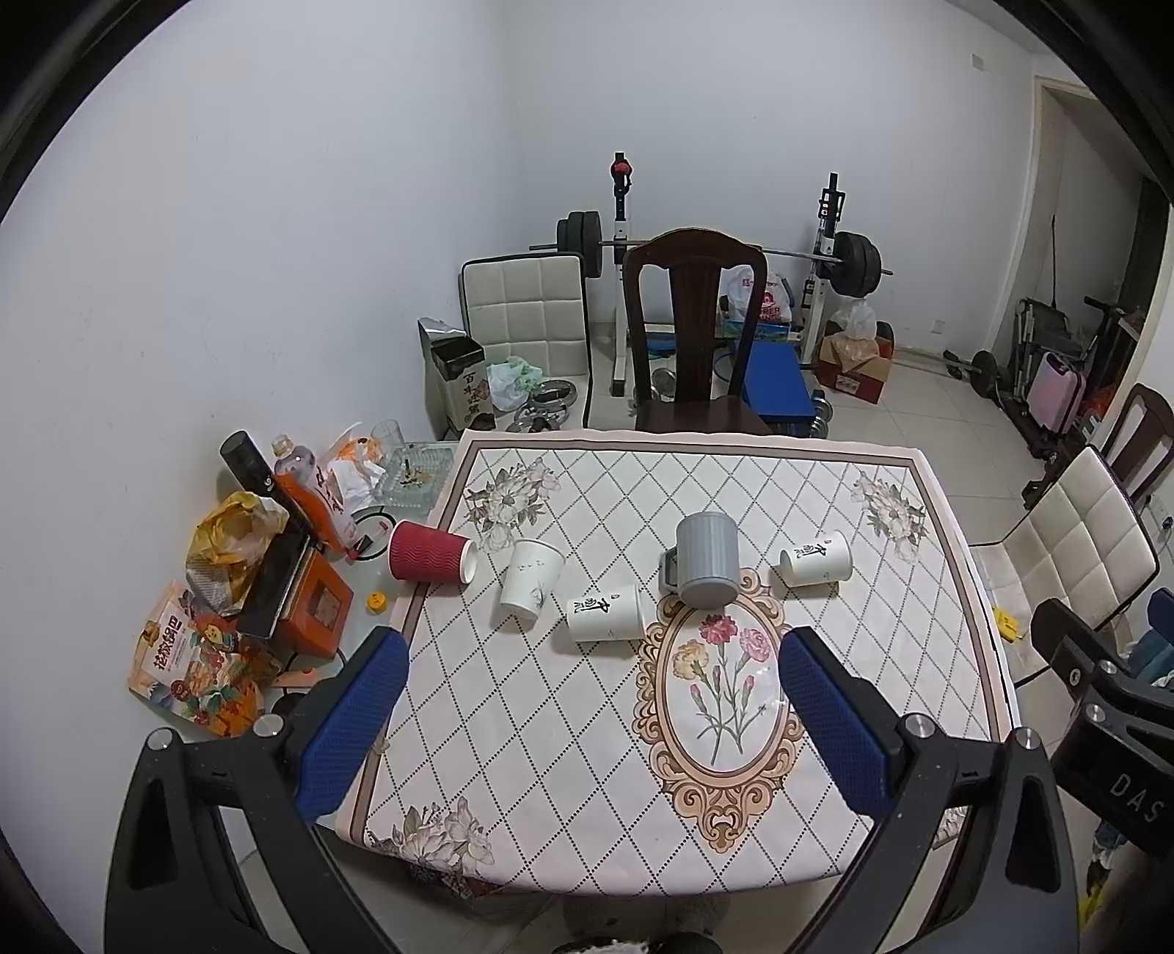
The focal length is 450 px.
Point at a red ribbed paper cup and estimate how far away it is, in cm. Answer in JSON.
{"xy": [430, 552], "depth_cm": 57.8}
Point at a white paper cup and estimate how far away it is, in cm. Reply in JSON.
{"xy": [530, 585], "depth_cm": 55.3}
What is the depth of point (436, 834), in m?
0.388
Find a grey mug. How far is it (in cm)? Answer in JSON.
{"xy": [706, 560], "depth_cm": 53.3}
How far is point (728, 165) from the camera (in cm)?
164.8
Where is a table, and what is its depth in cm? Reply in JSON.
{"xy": [514, 734], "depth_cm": 47.5}
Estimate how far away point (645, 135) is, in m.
1.576
